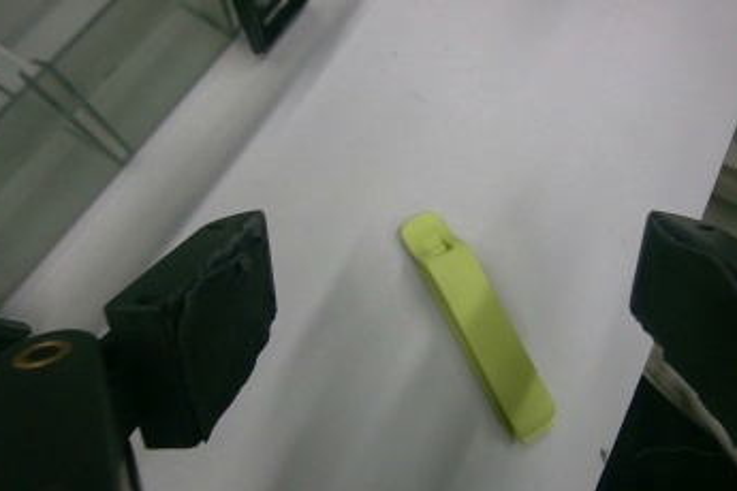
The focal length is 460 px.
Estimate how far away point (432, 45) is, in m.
0.146
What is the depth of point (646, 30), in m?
0.165
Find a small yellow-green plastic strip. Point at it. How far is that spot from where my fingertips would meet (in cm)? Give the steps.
Where the fingertips would meet: pixel (465, 282), depth ≈ 11.2 cm
Small yellow-green plastic strip: pixel (479, 321), depth ≈ 12.2 cm
Ahead = object depth - fingertip depth = 12.2 - 11.2 = 1.0 cm
Right of the fingertips ≈ 0.5 cm
Down from the fingertips ≈ 1.1 cm
Straight-line distance = √(ahead² + right² + down²) = √(1.0² + 0.5² + 1.1²) = 1.6 cm
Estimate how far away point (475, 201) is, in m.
0.138
